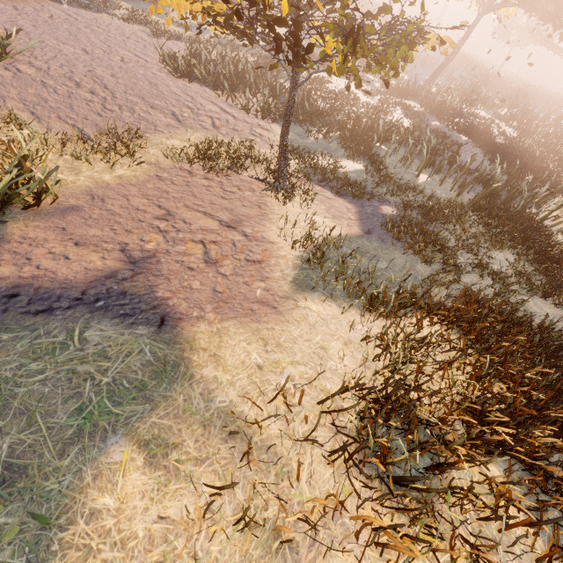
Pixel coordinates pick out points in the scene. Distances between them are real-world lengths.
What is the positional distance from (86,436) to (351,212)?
7.06 meters

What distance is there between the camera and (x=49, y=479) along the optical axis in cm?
222

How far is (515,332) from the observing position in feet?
16.6

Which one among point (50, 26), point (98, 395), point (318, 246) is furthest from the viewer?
point (50, 26)

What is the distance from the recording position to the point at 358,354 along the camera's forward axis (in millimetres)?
3859

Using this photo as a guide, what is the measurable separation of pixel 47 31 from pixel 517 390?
59.6ft

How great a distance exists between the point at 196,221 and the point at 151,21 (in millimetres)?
17385

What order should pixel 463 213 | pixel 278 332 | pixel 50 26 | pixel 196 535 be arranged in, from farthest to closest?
pixel 50 26 > pixel 463 213 > pixel 278 332 > pixel 196 535

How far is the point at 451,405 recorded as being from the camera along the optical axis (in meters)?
3.39

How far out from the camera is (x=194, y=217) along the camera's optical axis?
5.81m

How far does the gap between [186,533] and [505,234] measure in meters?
10.7

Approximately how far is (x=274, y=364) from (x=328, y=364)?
2.32ft

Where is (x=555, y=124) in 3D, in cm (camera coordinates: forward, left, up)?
(2450, -2385, 1367)

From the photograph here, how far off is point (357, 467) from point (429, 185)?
1075cm

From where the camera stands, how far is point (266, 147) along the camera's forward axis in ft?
31.9

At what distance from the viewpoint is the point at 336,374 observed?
353 cm

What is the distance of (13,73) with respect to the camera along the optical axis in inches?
311

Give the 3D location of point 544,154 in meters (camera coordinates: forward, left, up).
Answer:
(19.55, -18.29, 8.83)

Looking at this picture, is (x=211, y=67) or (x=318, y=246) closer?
(x=318, y=246)

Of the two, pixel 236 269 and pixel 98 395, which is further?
pixel 236 269

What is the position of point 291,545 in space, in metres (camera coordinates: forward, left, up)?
(2.21, -0.08, -2.08)

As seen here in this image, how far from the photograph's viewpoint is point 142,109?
9.05 m

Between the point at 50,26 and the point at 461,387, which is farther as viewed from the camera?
the point at 50,26
